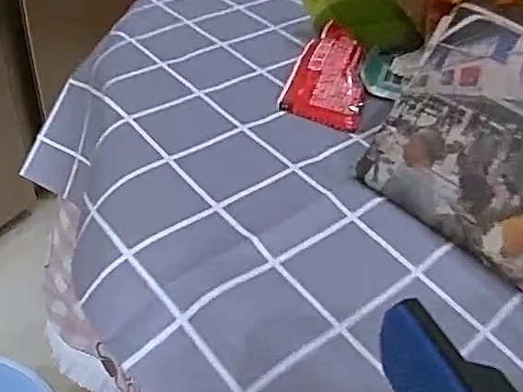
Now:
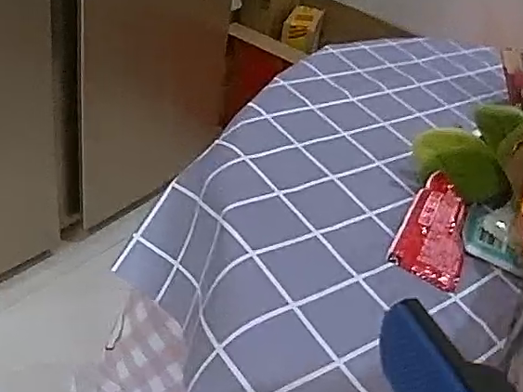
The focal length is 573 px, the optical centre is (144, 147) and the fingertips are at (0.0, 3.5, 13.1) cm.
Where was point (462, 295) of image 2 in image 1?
[364, 135]
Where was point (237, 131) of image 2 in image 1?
[128, 20]
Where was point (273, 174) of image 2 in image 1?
[159, 49]
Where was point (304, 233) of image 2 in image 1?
[186, 95]
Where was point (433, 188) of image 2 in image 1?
[327, 37]
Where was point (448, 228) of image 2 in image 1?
[342, 69]
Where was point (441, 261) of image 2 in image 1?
[337, 102]
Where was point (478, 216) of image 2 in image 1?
[383, 61]
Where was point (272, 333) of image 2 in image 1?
[147, 187]
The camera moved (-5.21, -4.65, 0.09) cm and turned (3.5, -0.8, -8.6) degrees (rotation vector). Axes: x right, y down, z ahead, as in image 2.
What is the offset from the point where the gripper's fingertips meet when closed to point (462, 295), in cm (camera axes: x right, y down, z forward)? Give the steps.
Same point in image 1: (364, 135)
Lens distortion: too large to triangulate
Depth by eye ≈ 23.6 cm
Right of the camera ≈ 15.2 cm
Down from the camera ≈ 7.1 cm
From the fingertips = (right, down, depth) − fingertips = (15.2, 7.1, 23.6) − (0.0, 3.5, 13.1) = (15.2, 3.6, 10.5) cm
Between the fingers? no
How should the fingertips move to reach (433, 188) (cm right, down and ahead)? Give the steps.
Same point in image 1: (327, 37)
Lens distortion: too large to triangulate
Depth by eye ≈ 28.1 cm
Right of the camera ≈ 15.6 cm
Down from the camera ≈ 2.2 cm
From the fingertips = (right, down, depth) − fingertips = (15.6, 2.2, 28.1) − (0.0, 3.5, 13.1) = (15.6, -1.3, 15.0) cm
Between the fingers? no
